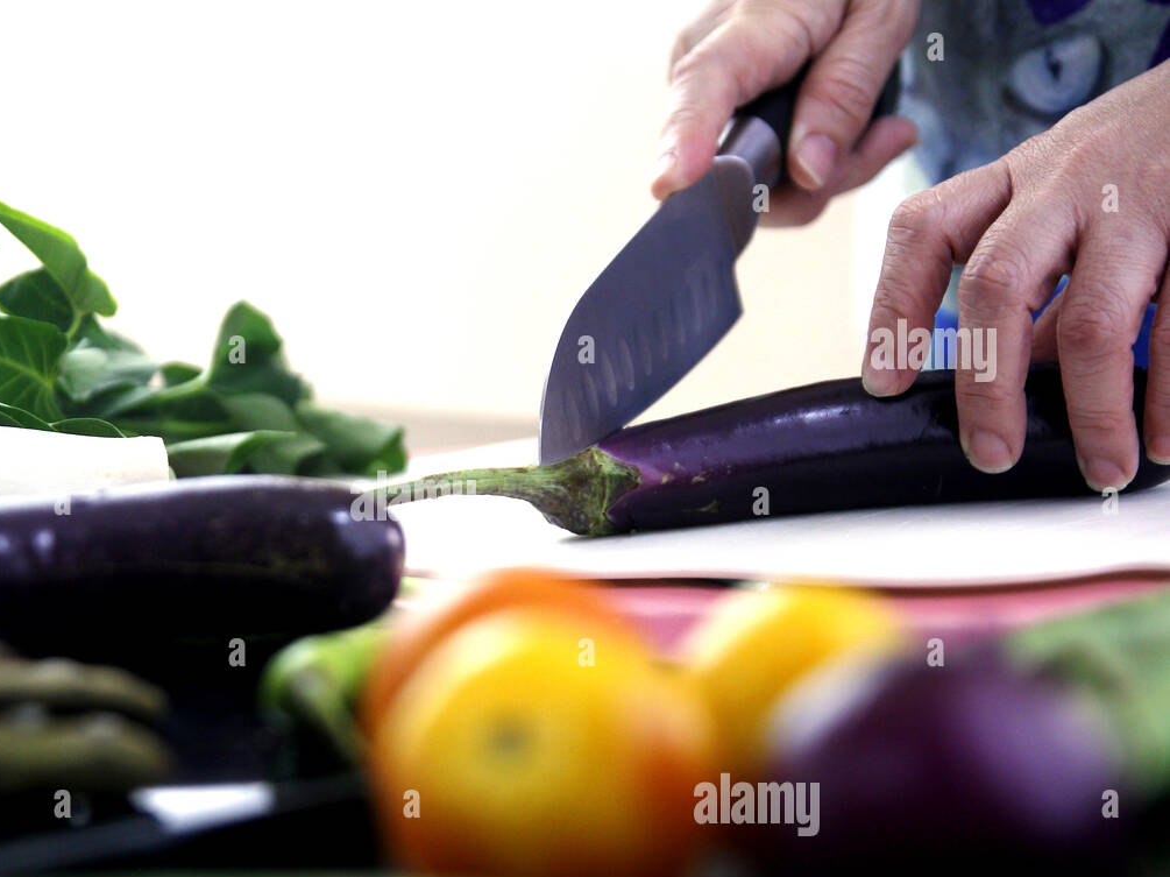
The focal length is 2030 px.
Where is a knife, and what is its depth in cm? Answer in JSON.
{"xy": [669, 287], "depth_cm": 81.0}
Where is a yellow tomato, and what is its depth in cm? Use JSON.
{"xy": [540, 757], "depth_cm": 41.0}
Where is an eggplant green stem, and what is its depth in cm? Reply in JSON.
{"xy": [539, 488], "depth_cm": 77.2}
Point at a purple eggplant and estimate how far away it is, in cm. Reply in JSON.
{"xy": [951, 810], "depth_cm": 39.0}
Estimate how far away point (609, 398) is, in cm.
78.7
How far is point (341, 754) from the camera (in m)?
0.455
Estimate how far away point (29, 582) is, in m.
0.514
